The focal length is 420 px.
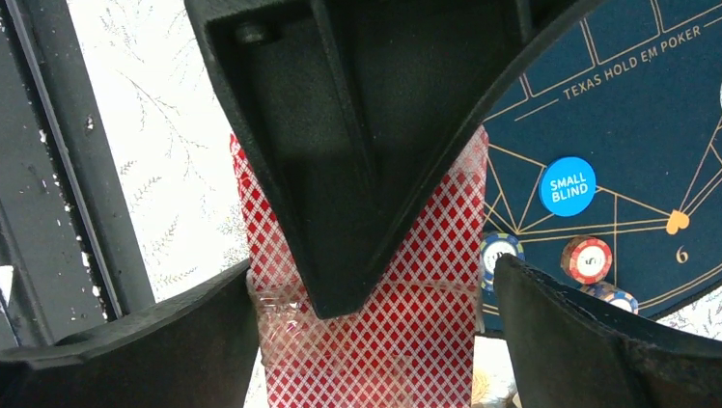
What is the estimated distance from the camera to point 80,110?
0.297 metres

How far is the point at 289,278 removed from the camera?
117 millimetres

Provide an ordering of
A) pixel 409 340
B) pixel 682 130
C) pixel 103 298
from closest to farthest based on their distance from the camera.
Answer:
pixel 409 340 → pixel 103 298 → pixel 682 130

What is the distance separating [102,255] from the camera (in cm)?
31.7

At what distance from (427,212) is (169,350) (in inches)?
2.64

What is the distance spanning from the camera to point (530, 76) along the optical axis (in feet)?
1.063

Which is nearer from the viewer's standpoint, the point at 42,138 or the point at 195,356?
the point at 195,356

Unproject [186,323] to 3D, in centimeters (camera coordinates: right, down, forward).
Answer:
(-3.7, 2.6, 9.0)

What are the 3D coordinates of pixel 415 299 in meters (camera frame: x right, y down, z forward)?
(0.015, 0.027, 0.116)

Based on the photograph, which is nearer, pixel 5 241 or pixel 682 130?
pixel 5 241

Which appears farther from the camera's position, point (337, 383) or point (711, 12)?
point (711, 12)

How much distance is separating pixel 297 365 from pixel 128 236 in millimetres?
247

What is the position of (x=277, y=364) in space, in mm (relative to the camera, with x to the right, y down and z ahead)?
(-25, 48, 124)

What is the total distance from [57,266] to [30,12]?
6.82 inches

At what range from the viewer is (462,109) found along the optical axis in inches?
3.43

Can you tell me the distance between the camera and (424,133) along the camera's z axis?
89mm

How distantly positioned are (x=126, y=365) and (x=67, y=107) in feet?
0.965

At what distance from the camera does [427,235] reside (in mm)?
112

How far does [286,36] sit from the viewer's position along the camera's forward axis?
81 millimetres

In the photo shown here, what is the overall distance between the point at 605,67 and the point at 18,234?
0.462 m

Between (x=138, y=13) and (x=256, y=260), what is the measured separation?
0.255 metres

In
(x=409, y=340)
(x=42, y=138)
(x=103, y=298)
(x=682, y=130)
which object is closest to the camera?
(x=409, y=340)

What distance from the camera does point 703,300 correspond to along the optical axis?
15.27 inches
